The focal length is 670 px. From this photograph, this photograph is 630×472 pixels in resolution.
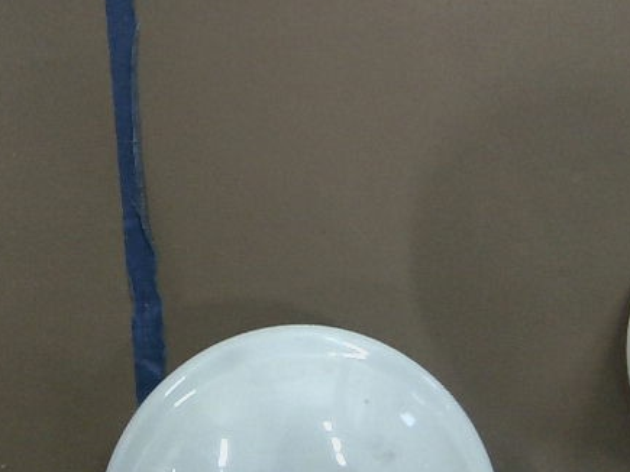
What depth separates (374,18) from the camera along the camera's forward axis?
0.730 feet

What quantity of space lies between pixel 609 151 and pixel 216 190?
129 millimetres

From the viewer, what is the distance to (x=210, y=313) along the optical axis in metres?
0.21

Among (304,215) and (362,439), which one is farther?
(304,215)

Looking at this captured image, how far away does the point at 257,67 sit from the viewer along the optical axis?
0.22 m

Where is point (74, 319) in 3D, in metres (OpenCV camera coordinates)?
(-0.074, 0.026, 0.202)

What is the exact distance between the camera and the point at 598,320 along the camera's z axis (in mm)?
222

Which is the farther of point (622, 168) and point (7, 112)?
point (622, 168)

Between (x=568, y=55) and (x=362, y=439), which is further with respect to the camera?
(x=568, y=55)

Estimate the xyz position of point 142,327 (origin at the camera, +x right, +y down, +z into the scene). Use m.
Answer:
(-0.053, 0.028, 0.204)

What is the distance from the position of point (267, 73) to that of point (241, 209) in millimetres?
46

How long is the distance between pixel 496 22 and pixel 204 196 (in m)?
0.11

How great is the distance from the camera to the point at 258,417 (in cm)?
18.8

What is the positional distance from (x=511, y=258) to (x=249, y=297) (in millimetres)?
84

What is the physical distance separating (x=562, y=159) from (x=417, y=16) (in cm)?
6.7

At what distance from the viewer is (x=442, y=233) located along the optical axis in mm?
218

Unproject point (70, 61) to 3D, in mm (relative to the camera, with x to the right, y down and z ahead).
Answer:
(-79, -56, 210)

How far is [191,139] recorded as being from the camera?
21.2 centimetres

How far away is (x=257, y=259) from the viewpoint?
0.690 feet

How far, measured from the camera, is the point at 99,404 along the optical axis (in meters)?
0.20

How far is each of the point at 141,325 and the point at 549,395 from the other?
12.9 cm
